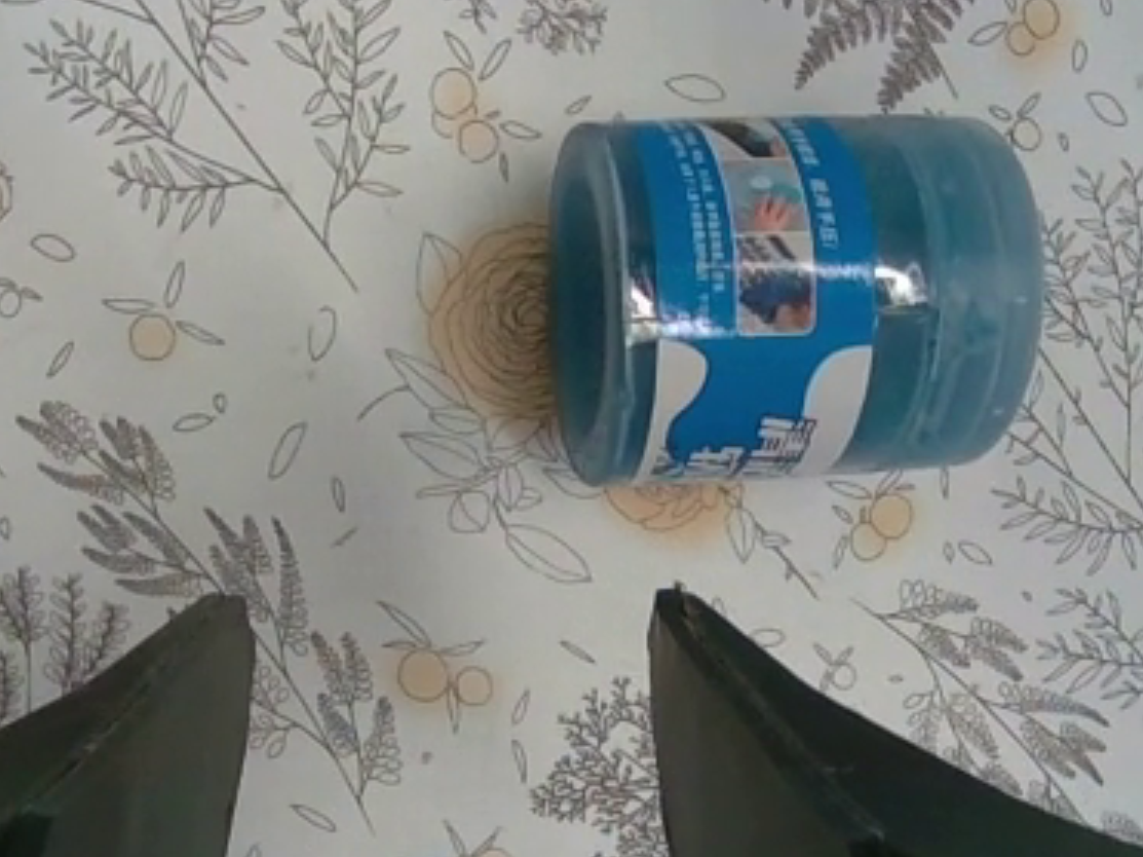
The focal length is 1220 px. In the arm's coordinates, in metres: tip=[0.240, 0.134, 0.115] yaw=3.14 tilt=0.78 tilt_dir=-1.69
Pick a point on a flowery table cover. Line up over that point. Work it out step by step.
Flowery table cover: at (23, 118)
Spot straight below the gripper: (399, 507)
Offset right in the image ≈ -0.072 m
Offset up in the image ≈ 0.077 m
Image right, in the arm's axes = (cos(yaw), sin(yaw)) = (cos(3.14), sin(3.14)) = (-1.000, 0.002)
Image up, in the arm's axes = (-sin(yaw), cos(yaw)) = (-0.002, -1.000)
Move = offset right × image right + offset up × image up = -0.072 × (-1.000, 0.002) + 0.077 × (-0.002, -1.000) = (0.072, -0.077) m
Target = tip + move = (0.240, 0.134) + (0.072, -0.077) = (0.312, 0.057) m
Distance to move = √(0.072² + (-0.077)²) = 0.105 m
Lined up before the move (within 0.02 m)? 0.105 ≥ 0.02, so no
